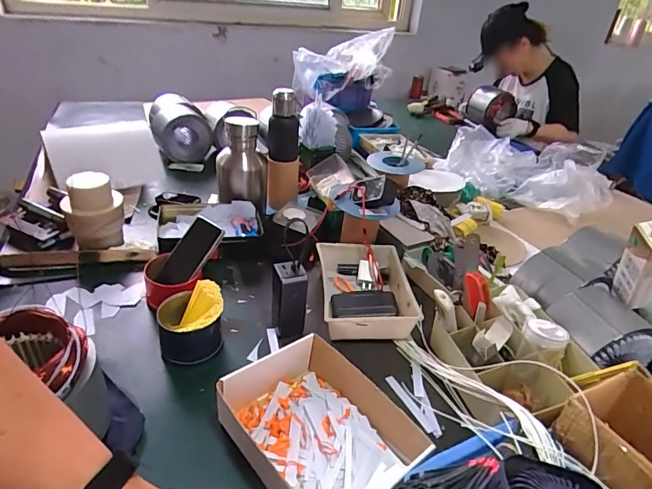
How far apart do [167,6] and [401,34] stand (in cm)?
128.1

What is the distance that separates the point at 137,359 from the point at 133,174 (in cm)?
68.6

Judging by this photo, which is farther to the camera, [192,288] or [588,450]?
[192,288]

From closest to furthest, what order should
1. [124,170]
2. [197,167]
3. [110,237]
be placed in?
[110,237] < [124,170] < [197,167]

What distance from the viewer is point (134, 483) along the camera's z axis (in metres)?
0.338

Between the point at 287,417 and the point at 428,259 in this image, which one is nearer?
the point at 287,417

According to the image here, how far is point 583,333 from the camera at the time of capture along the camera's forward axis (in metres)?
0.697

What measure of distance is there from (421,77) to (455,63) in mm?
276

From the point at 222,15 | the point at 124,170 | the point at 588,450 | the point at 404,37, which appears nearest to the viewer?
the point at 588,450

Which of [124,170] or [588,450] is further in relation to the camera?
[124,170]

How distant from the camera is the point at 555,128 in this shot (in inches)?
65.15

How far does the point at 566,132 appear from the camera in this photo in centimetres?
165.6

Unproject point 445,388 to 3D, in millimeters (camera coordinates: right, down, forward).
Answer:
(189, 227, 677)

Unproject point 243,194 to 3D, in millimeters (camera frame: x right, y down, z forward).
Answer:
(-204, -124, 1061)

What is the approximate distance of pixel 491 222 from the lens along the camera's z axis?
3.874 feet

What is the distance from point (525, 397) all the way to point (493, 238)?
62.3 centimetres

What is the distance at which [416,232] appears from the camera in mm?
1027

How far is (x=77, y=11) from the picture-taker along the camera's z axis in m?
1.863

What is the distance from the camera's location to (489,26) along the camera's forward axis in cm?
158.0

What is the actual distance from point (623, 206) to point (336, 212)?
0.879 metres

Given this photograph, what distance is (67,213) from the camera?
88.0cm

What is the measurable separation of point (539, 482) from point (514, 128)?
1.478 metres

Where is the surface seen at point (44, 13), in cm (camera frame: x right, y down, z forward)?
(-125.8, -103.5, 191.8)
